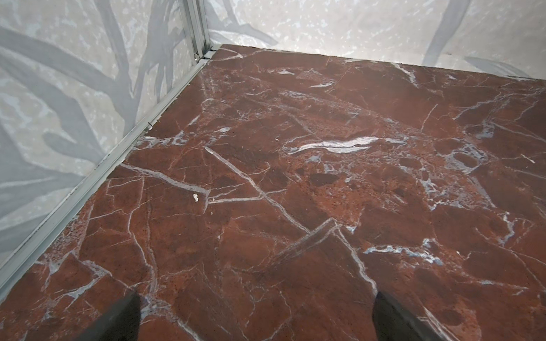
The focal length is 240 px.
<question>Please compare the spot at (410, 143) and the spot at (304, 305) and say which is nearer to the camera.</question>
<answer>spot at (304, 305)</answer>
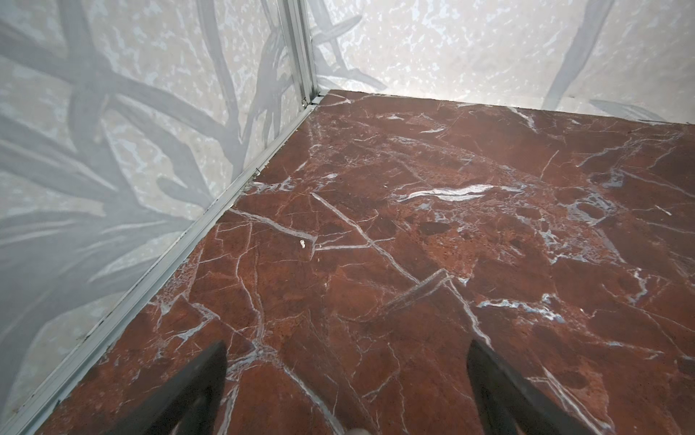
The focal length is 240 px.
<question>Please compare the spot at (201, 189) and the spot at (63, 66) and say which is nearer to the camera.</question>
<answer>spot at (63, 66)</answer>
